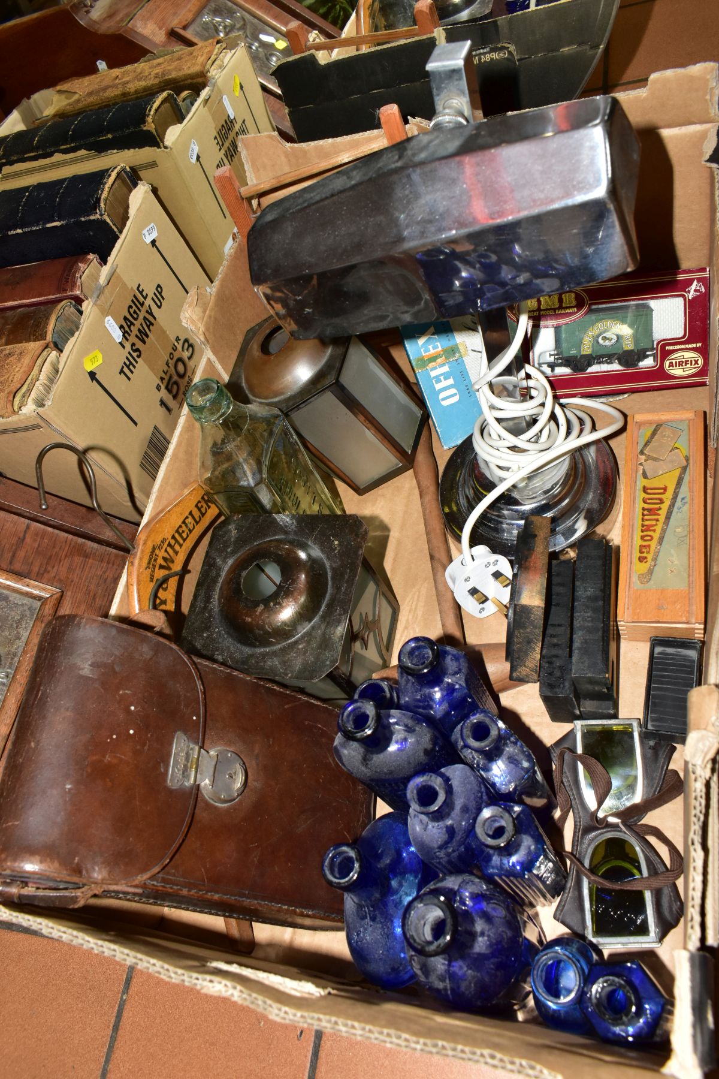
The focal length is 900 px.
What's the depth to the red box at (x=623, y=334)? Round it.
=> 27 inches.
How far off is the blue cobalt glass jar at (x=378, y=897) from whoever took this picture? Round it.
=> 20 inches.
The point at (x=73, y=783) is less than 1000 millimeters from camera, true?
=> Yes.
